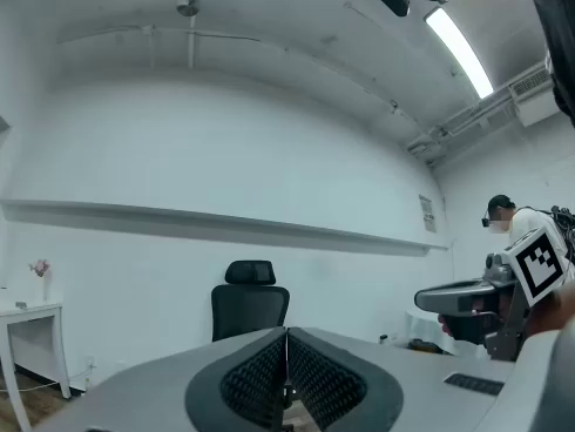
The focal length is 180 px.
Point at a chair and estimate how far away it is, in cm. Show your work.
Position in the image: (249, 303)
Edge pixels: (212, 304), (284, 287)
Apparent size = sqrt((284 - 212)^2 + (304 - 287)^2) = 74 px
True size ≈ 48.2 cm
Distance from the camera = focal length * true size / apparent size = 180 * 48.2 / 74 = 117.2 cm
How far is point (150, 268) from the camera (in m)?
1.001
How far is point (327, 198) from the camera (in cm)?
144.0
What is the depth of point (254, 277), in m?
1.162
